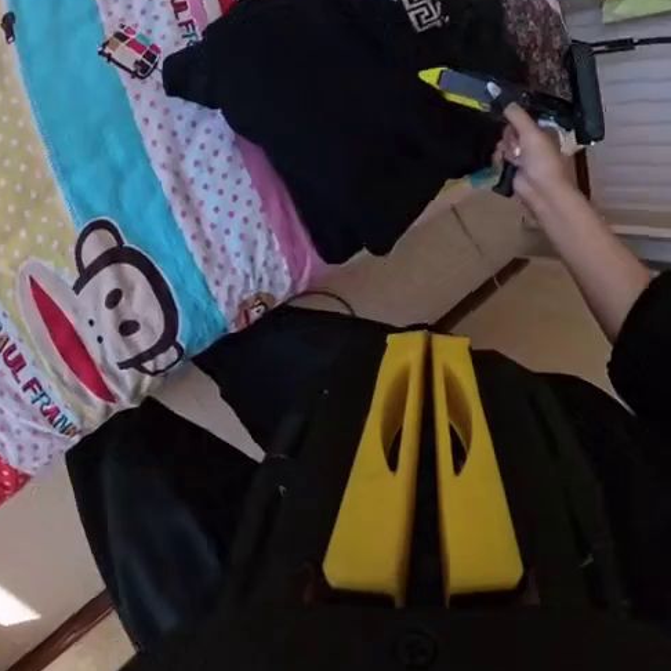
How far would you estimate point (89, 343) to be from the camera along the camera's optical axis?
1.324ft

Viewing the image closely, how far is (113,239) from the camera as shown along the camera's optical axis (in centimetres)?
40.7

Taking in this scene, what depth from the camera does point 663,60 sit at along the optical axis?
1212 mm

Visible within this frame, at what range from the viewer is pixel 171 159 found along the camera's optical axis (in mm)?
427

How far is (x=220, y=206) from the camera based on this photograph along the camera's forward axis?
1.527 feet

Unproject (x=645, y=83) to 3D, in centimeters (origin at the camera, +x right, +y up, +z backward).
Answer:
(157.2, 142.6, -138.1)

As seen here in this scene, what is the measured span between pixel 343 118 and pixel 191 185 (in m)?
0.201

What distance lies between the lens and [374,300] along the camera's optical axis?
1.421 meters

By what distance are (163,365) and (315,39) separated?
42.5 centimetres

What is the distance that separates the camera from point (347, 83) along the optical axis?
1.420 ft

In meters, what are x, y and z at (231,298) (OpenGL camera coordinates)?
(-0.134, 0.046, -0.495)

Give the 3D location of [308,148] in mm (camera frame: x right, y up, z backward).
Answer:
(-41, 227, -452)

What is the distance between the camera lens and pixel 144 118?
399mm

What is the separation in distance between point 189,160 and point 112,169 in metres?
0.093

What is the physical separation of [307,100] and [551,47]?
0.732m

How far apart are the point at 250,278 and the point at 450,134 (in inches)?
14.37

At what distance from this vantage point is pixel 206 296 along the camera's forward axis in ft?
1.554

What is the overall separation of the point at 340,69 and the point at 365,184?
0.152 meters
